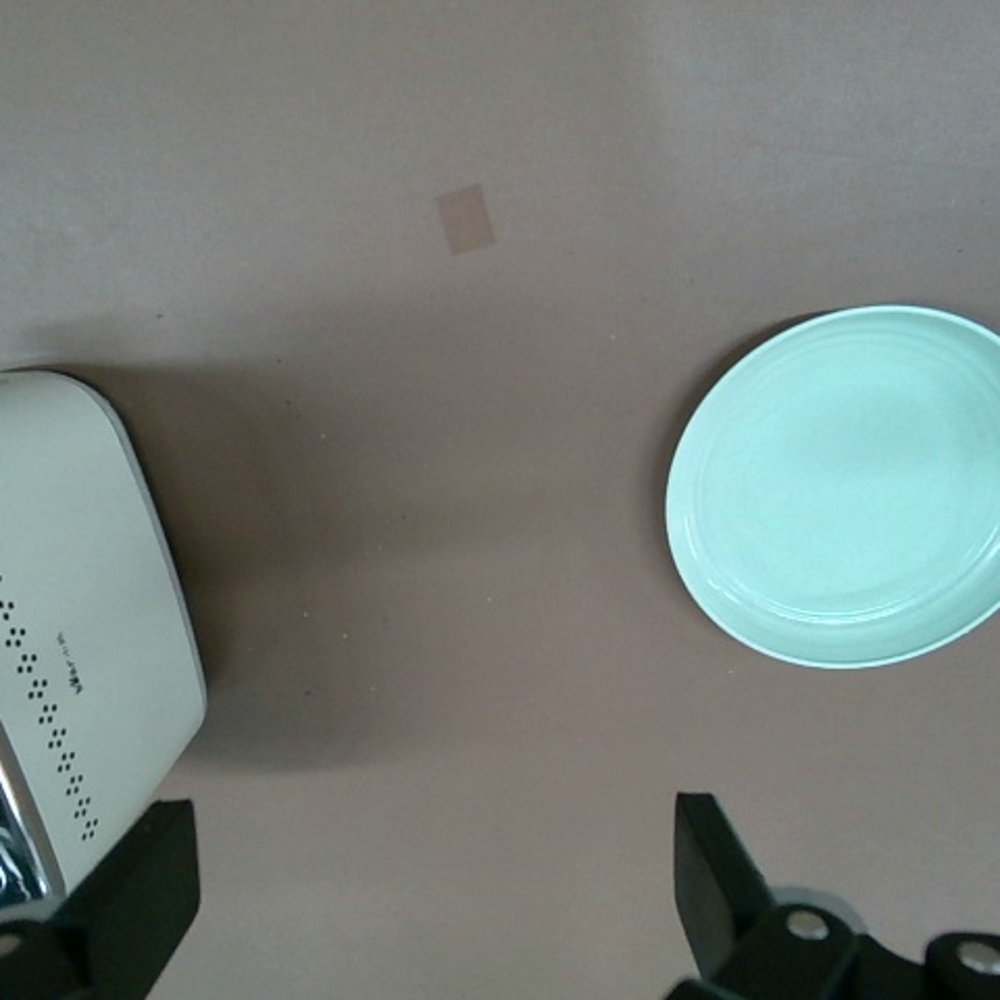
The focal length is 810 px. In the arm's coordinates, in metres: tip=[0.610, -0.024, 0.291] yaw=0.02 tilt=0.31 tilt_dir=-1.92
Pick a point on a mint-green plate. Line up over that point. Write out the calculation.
Mint-green plate: at (871, 469)
Where the gripper would land: (533, 423)
Gap right in the image ≈ 0.180 m
Gap up in the image ≈ -0.022 m
Image right, in the arm's axes = (cos(yaw), sin(yaw)) = (cos(0.02), sin(0.02)) = (1.000, 0.020)
Image up, in the arm's axes = (-sin(yaw), cos(yaw)) = (-0.020, 1.000)
Move = gap right × image right + gap up × image up = 0.180 × (1.000, 0.020) + (-0.022) × (-0.020, 1.000) = (0.180, -0.018) m
Target = tip + move = (0.610, -0.024) + (0.180, -0.018) = (0.790, -0.042) m
Distance to move = √(0.180² + (-0.018)²) = 0.181 m
Lined up to begin with (within 0.02 m)? 0.181 ≥ 0.02, so no
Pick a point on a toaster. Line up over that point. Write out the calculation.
Toaster: at (11, 678)
Where the gripper would land: (533, 423)
Gap right in the image ≈ -0.212 m
Gap up in the image ≈ -0.069 m
Image right, in the arm's axes = (cos(yaw), sin(yaw)) = (cos(0.02), sin(0.02)) = (1.000, 0.020)
Image up, in the arm's axes = (-sin(yaw), cos(yaw)) = (-0.020, 1.000)
Move = gap right × image right + gap up × image up = -0.212 × (1.000, 0.020) + (-0.069) × (-0.020, 1.000) = (-0.211, -0.073) m
Target = tip + move = (0.610, -0.024) + (-0.211, -0.073) = (0.399, -0.097) m
Distance to move = √((-0.211)² + (-0.073)²) = 0.223 m
Lined up to begin with (within 0.02 m)? 0.223 ≥ 0.02, so no
